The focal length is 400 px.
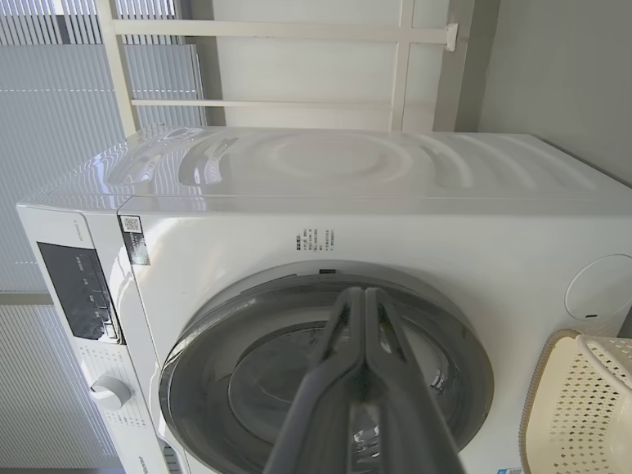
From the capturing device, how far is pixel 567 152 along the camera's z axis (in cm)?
72.9

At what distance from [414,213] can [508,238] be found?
0.407 ft

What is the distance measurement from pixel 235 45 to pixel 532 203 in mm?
994

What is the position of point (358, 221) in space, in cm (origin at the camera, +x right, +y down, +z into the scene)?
(4.9, -1.8, 45.9)

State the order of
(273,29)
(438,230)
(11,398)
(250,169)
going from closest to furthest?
(438,230), (250,169), (273,29), (11,398)

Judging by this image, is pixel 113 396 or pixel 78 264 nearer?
pixel 78 264

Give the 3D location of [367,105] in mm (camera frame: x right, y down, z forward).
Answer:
(160, -406, 1235)

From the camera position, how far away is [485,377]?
51.7cm

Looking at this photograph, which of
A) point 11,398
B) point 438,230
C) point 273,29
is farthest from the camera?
point 11,398

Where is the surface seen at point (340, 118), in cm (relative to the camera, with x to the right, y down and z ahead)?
(7.8, -37.1, 125.5)

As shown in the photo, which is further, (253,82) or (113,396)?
(253,82)

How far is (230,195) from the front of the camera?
48.9cm

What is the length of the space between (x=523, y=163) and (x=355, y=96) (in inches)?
30.03

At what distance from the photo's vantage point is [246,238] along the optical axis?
474 millimetres

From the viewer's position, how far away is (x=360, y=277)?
453 mm

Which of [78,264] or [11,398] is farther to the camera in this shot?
[11,398]

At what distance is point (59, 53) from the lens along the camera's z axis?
3.844ft

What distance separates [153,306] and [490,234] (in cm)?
42.5

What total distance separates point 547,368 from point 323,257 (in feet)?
1.248

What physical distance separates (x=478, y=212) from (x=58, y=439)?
2261mm

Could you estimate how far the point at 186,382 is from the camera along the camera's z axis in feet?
1.768

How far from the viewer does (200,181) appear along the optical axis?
1.740ft

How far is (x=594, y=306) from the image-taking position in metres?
0.520
